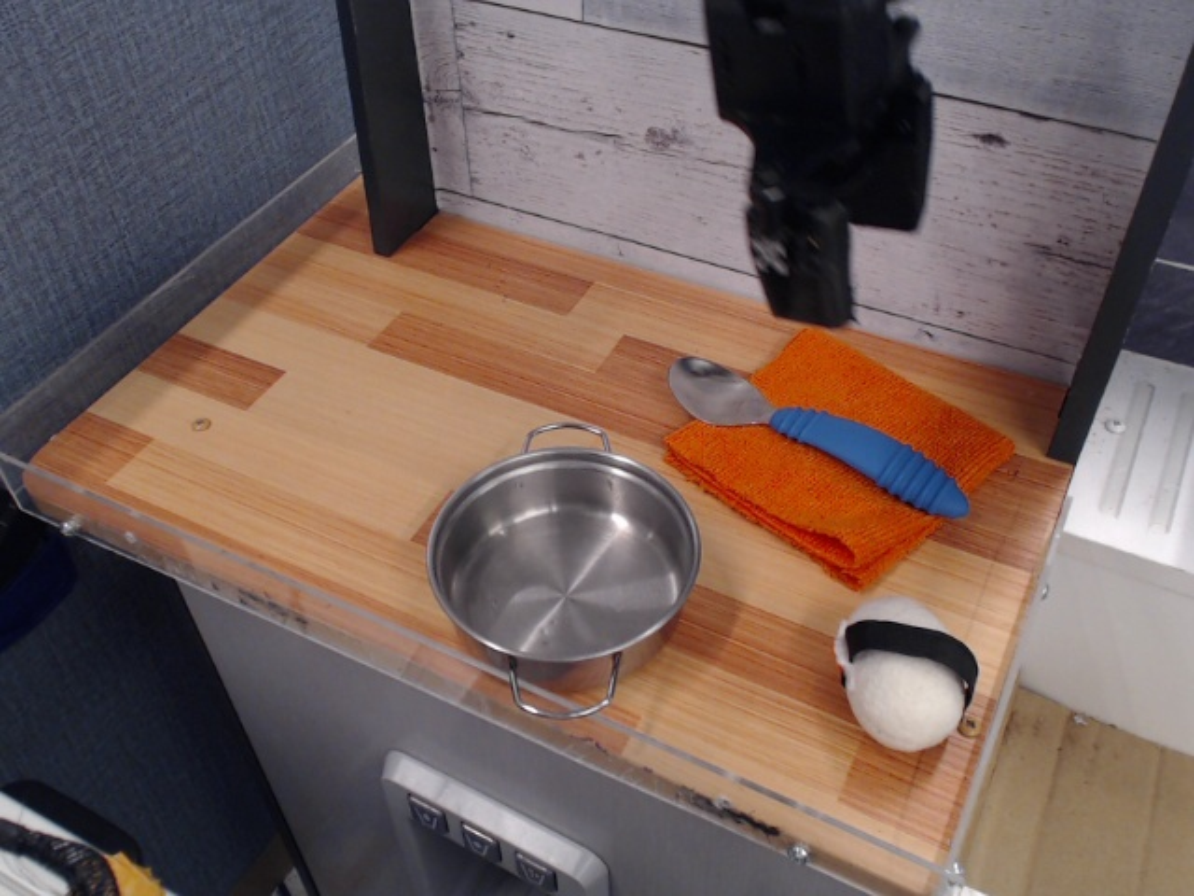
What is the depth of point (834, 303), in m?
0.352
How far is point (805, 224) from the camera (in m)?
0.332
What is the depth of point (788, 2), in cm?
31.6
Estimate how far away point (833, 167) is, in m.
0.353
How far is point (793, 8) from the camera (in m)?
0.316
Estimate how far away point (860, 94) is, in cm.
33.0
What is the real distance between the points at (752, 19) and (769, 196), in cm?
5.3
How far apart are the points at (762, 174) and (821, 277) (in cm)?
3.8
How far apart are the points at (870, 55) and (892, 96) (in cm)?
4.6
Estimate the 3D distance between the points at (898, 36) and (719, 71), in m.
0.066
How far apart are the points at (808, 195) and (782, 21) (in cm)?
4.9
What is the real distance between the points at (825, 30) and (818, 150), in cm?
3.3
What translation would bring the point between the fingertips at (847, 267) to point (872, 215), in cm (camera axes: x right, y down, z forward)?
1.2, -2.1, 1.4
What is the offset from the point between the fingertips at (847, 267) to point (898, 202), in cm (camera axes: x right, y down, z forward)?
1.8, -2.3, 0.4
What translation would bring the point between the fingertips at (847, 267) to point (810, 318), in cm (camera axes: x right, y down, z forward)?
-1.7, 2.0, -2.0
